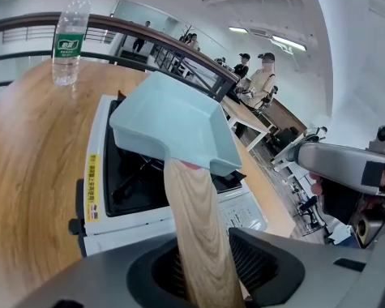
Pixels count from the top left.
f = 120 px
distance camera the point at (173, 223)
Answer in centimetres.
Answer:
Close to 12 cm.
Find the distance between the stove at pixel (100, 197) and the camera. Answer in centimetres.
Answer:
I'd say 10 cm.
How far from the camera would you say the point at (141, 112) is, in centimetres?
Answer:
Approximately 17 cm.
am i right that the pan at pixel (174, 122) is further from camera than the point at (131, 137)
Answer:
Yes.
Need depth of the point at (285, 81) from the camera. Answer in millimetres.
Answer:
Looks like 3163 mm.
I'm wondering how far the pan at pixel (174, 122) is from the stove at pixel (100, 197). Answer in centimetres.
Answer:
I'd say 14 cm.
